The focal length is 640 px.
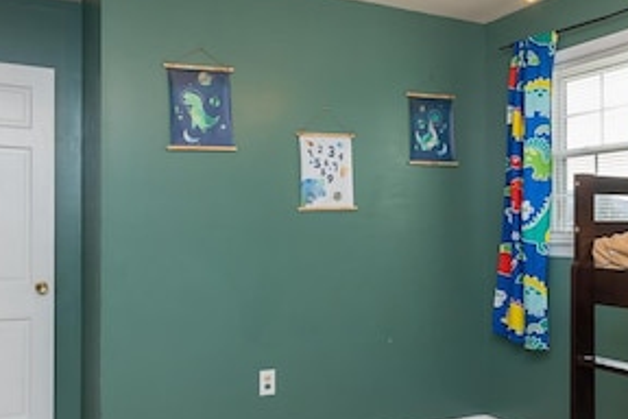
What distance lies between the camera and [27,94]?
11.6ft

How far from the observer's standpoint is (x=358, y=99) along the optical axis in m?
3.64

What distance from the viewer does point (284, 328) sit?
11.2 ft

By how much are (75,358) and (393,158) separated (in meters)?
2.13

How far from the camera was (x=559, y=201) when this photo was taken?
3.47 meters

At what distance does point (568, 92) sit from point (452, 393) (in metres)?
1.86

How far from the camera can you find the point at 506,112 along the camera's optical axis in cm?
375

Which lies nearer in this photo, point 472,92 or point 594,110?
point 594,110

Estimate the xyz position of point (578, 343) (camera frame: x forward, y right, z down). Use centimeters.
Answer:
(197, 83, 42)

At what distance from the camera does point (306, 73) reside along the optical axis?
3.50 metres

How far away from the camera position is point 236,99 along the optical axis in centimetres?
333

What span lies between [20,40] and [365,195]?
2.06m

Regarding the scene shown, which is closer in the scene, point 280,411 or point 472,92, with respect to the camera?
point 280,411

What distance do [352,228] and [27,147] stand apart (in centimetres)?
180

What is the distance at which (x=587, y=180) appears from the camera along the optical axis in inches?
77.3

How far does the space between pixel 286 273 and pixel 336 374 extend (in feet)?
2.08

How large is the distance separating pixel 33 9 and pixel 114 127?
1.08 m

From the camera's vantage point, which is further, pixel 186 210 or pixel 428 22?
pixel 428 22

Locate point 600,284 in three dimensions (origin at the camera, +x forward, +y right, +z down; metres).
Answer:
(1.96, 0.90, 0.24)

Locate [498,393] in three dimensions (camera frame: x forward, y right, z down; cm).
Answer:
(381, 112, 112)

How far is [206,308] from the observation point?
324 centimetres
